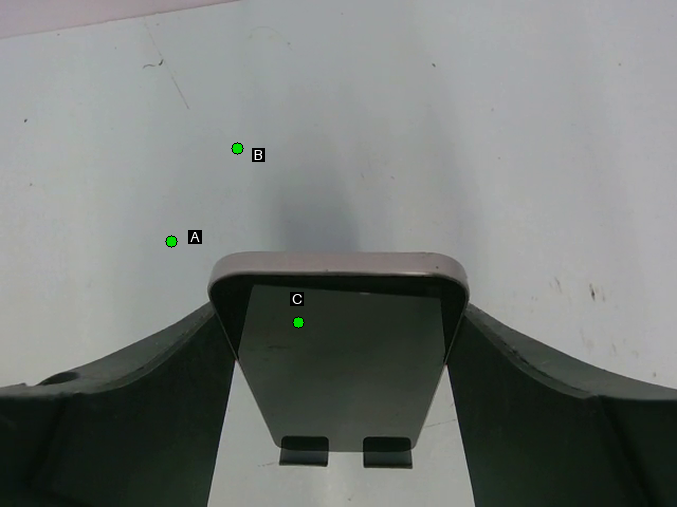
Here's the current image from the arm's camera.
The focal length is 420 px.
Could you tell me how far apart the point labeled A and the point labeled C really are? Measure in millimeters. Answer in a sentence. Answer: A string stretched from the point labeled A to the point labeled C would measure 181 mm.
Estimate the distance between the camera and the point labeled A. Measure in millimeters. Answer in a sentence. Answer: The estimated depth of the point labeled A from the camera is 273 mm.
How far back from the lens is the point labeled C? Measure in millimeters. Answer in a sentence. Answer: The z-distance from the camera to the point labeled C is 124 mm.
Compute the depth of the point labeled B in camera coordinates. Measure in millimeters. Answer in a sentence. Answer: The point labeled B sits 280 mm from the camera.
